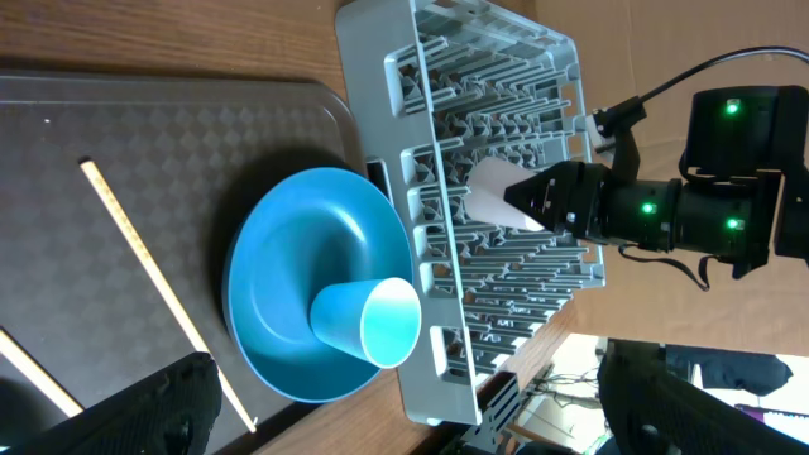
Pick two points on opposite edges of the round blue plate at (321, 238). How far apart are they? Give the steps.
Physical size ≈ 19.3 cm
Edges: (275, 388), (355, 175)
Size in pixels = sqrt((355 - 275)^2 + (388 - 175)^2) = 228 px
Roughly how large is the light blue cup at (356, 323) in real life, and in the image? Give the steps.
Physical size ≈ 9.9 cm
Edges: (311, 323), (420, 323)
Size in pixels = 420 - 311 = 109 px
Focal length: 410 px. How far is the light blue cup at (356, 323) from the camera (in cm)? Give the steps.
Depth = focal length * physical size / size in pixels = 410 * 9.9 / 109 = 37.2 cm
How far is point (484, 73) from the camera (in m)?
0.632
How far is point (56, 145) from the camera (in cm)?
25.3
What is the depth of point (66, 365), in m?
0.252
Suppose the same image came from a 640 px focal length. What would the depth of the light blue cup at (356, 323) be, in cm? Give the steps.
Depth = focal length * physical size / size in pixels = 640 * 9.9 / 109 = 58.1 cm
